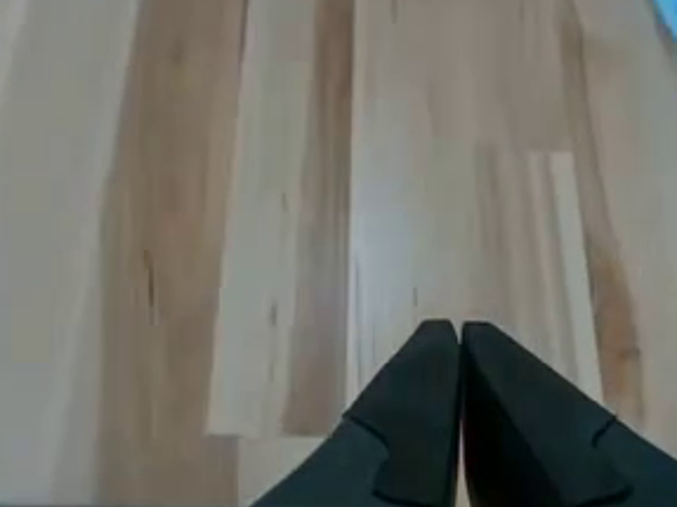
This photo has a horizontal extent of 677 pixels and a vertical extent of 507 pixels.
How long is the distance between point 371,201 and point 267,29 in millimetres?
89

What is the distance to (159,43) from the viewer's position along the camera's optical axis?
308mm

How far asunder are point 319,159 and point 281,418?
0.098 m

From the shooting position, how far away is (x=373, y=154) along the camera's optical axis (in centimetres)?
29.3

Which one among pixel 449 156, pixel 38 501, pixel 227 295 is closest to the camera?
pixel 38 501

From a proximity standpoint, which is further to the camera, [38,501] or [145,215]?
[145,215]

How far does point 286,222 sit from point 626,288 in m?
0.127

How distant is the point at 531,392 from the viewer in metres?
0.079

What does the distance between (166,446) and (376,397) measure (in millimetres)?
182

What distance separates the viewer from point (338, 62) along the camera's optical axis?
12.16 inches

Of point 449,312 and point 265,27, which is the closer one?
point 449,312

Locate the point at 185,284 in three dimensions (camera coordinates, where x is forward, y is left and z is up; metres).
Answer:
(0.267, 0.052, -0.010)

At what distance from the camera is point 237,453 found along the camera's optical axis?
0.245 meters

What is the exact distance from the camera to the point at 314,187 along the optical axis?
0.936 ft

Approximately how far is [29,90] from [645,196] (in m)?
0.240

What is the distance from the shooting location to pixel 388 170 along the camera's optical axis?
29.0cm

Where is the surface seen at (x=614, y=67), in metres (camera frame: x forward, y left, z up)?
(0.316, -0.118, 0.080)

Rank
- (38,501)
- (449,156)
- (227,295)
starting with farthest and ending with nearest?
(449,156), (227,295), (38,501)

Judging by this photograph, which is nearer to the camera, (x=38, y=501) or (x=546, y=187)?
(x=38, y=501)

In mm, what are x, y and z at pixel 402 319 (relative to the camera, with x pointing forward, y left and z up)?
(266, -23, -23)

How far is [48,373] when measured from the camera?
0.829 ft

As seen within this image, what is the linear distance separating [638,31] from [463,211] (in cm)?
12.5

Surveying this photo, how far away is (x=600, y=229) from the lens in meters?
0.284
